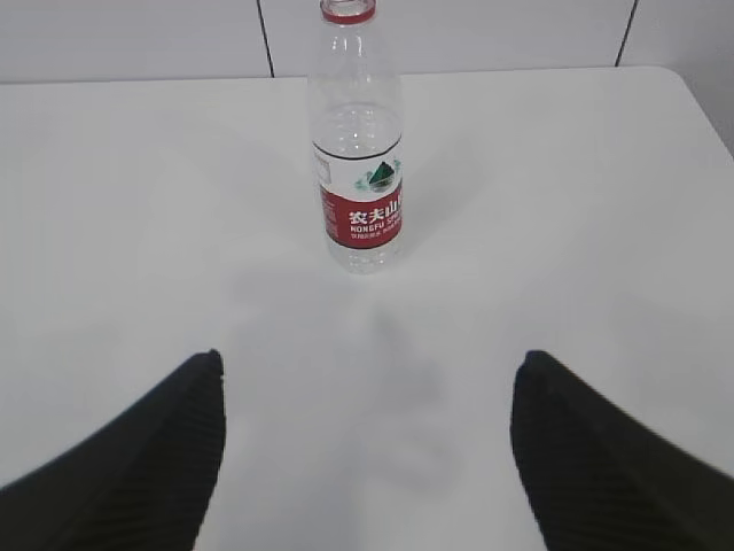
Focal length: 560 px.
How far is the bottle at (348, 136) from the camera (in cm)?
39.0
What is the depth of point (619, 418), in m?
0.09
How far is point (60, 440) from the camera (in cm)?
40.0
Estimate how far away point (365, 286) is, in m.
0.47
